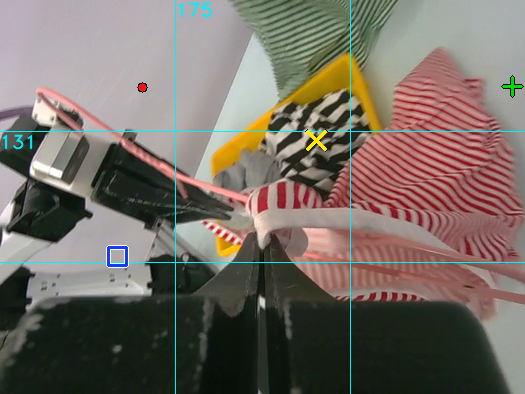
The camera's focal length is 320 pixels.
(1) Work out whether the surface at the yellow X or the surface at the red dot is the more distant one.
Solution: The surface at the red dot
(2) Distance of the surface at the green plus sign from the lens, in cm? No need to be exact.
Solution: ~40 cm
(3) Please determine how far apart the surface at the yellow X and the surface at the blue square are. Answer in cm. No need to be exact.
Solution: ~65 cm
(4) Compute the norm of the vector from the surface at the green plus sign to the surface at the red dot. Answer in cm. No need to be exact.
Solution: ~74 cm
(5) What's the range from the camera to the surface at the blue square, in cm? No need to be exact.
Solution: ~88 cm
